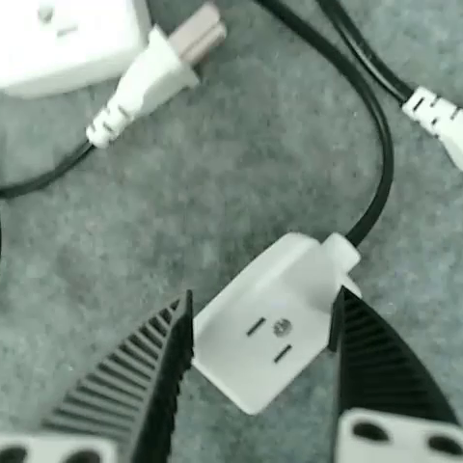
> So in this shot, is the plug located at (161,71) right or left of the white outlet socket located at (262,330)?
left
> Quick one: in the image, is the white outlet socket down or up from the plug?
down
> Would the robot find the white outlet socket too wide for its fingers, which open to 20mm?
Yes.
